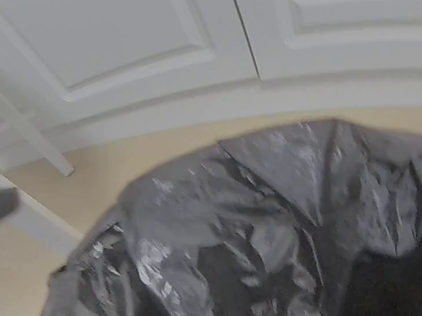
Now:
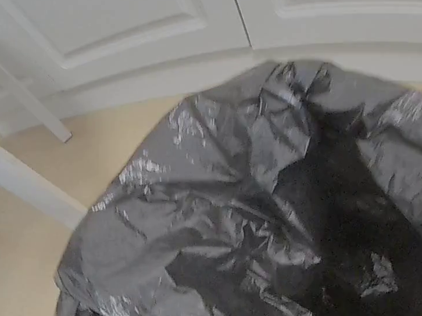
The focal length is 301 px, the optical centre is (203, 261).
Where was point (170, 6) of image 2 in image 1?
[178, 37]
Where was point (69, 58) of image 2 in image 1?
[73, 91]
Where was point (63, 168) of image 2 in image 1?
[67, 202]
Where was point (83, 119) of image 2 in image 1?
[87, 152]
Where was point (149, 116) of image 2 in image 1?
[155, 149]
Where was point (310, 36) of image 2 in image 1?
[318, 65]
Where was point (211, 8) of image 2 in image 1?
[220, 39]
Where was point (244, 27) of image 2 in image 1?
[252, 57]
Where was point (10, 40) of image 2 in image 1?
[13, 72]
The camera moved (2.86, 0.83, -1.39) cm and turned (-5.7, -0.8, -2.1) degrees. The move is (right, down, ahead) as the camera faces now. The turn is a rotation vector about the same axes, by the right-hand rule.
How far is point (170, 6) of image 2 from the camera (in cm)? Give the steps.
Match in image 1: (178, 37)
Lens distortion: too large to triangulate
Depth: about 34.3 cm
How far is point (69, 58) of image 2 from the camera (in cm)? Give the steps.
Match in image 1: (73, 91)
Lens distortion: too large to triangulate
Depth: about 46.0 cm
